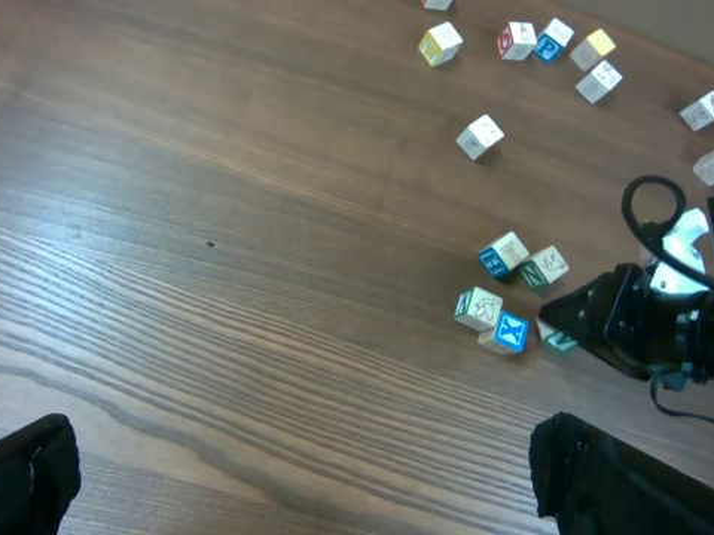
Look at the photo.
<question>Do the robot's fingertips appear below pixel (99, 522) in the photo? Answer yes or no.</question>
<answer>no</answer>
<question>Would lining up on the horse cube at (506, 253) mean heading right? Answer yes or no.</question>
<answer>yes</answer>
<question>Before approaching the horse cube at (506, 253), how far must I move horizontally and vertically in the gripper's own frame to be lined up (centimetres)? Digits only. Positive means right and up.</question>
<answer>[18.5, -11.9]</answer>
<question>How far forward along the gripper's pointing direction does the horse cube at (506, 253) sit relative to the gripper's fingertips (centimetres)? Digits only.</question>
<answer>35.2</answer>
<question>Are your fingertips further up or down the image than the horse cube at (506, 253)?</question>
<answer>down</answer>
